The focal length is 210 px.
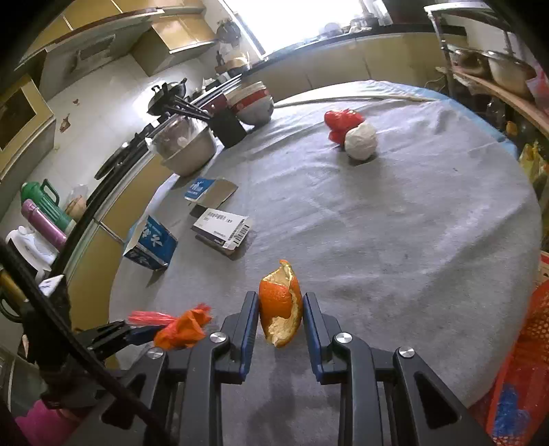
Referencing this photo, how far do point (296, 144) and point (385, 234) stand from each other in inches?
9.78

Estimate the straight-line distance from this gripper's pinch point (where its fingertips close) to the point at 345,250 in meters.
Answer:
0.08

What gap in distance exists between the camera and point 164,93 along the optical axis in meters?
0.86

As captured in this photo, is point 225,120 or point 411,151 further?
point 225,120

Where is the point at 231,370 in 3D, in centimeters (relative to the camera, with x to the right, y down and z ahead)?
(-1.7, 4.7, 6.6)

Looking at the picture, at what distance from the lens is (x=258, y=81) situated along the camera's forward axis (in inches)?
48.15

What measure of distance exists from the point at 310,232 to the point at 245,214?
0.11 meters

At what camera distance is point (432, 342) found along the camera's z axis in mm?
100

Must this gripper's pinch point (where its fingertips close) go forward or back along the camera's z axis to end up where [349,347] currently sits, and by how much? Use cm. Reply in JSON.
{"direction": "back", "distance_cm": 5.8}

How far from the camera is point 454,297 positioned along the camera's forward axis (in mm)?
106

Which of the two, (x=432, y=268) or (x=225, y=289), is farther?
(x=225, y=289)

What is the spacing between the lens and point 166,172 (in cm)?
74.0

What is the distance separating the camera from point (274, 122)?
1.598 ft

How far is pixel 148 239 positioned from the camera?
0.896 feet

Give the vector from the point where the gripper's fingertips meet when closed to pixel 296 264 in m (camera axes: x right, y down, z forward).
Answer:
(0.017, -0.016, 0.066)

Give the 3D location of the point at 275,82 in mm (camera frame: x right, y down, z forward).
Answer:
(-16, -1151, 1206)

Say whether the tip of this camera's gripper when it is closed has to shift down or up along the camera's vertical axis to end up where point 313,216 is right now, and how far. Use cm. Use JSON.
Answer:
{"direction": "up", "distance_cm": 6.3}

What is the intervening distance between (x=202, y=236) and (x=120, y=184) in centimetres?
54.7

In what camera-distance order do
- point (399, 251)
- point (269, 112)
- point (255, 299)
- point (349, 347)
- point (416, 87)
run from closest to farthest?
1. point (349, 347)
2. point (255, 299)
3. point (399, 251)
4. point (416, 87)
5. point (269, 112)

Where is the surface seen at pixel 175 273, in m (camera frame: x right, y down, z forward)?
(-0.150, 0.046, 0.283)

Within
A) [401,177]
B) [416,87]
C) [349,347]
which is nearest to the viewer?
[349,347]

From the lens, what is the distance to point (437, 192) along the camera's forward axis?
16.1 centimetres

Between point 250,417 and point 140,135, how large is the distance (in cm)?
115.2

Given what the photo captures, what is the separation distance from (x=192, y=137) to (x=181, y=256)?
1.124ft

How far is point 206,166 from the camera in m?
0.51

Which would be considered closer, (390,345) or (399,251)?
(390,345)

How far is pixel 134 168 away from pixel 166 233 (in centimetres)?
53.2
